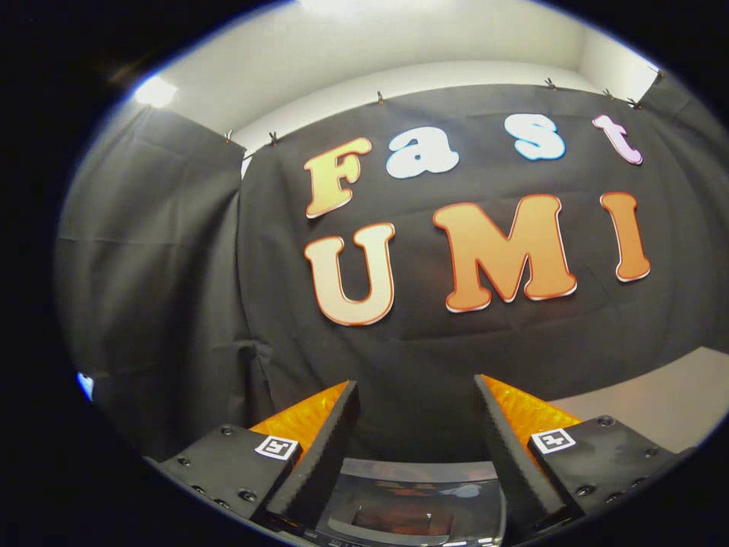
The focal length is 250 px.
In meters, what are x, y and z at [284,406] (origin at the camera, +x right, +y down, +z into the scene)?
(-0.335, 0.563, 0.792)

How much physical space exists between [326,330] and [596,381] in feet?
3.018

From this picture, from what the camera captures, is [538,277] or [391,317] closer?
[538,277]

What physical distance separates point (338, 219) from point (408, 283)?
36.0cm

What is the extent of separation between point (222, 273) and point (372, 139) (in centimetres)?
82.2

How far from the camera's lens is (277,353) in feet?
2.741

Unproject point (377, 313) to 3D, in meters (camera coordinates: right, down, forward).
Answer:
(0.038, 0.137, 0.740)

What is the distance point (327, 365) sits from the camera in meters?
0.817

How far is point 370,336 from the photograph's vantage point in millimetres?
753

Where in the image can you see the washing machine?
(412, 504)

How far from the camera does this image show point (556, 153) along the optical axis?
563 mm

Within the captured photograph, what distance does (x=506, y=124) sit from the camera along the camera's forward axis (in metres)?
0.653

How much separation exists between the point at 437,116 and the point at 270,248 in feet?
2.891

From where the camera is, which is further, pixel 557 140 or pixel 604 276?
pixel 557 140

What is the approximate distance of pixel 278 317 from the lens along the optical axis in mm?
874

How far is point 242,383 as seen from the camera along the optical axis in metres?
0.719

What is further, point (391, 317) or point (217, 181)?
point (217, 181)

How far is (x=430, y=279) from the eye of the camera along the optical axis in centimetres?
67.9

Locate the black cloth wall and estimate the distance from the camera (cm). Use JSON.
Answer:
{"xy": [415, 334], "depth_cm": 69.0}
